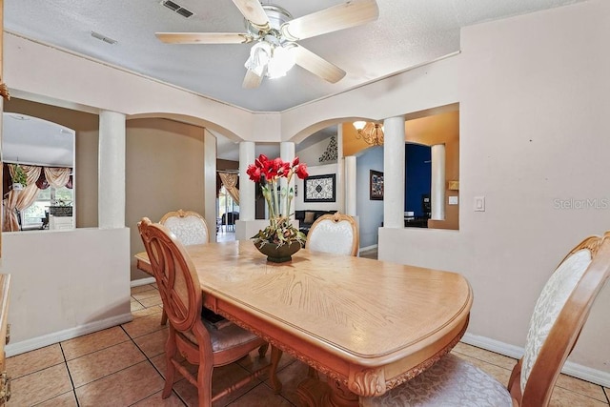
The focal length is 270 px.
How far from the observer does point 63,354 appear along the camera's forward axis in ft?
6.59

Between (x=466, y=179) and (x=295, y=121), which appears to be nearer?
(x=466, y=179)

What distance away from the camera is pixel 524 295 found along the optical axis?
200cm

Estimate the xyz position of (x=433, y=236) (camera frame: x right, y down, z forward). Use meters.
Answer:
(1.13, 0.29, 2.37)

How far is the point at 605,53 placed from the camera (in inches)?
68.5

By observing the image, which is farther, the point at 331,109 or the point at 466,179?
the point at 331,109

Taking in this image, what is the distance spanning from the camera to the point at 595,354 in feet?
5.73

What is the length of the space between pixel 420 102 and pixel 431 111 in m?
0.15

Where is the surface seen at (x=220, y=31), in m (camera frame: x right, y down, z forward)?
(-0.78, -1.58, 2.47)

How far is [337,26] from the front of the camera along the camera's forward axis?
5.30 ft

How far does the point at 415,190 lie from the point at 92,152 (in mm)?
7771

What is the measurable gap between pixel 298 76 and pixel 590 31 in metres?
2.54

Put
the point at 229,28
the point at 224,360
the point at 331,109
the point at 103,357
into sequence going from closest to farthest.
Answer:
the point at 224,360 < the point at 103,357 < the point at 229,28 < the point at 331,109

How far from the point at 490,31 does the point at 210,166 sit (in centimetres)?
394

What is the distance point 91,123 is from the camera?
335 cm

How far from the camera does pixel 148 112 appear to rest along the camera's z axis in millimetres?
2719

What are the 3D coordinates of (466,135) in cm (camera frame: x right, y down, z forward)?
(135, -57, 224)

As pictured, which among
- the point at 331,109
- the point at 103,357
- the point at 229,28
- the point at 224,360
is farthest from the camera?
the point at 331,109

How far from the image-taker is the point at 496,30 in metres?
2.10

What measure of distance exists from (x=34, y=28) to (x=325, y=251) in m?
3.21

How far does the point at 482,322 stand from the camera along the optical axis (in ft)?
7.08

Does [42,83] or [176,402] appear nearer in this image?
[176,402]

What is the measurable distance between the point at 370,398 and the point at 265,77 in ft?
11.1
